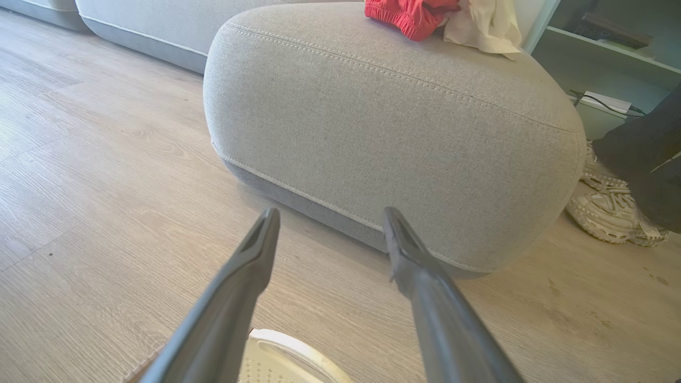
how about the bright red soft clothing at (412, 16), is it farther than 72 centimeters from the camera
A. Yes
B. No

B

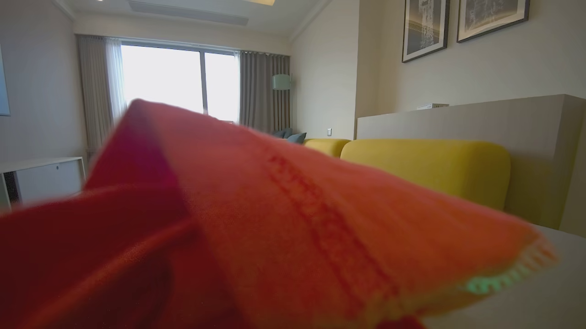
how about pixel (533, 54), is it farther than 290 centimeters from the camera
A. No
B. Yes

A

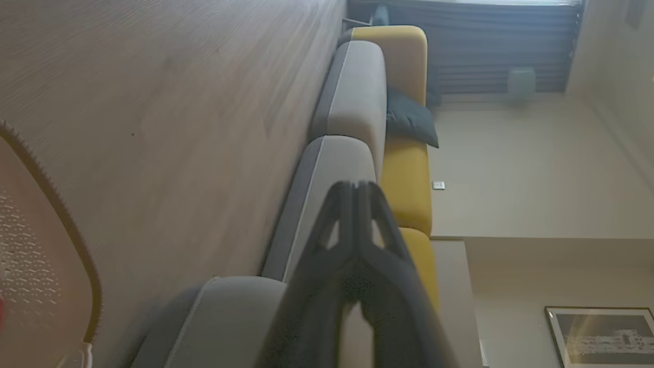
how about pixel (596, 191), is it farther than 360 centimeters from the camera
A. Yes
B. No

B

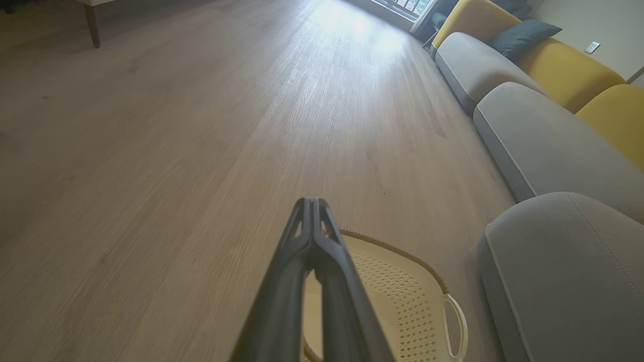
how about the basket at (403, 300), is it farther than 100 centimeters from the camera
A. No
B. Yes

A

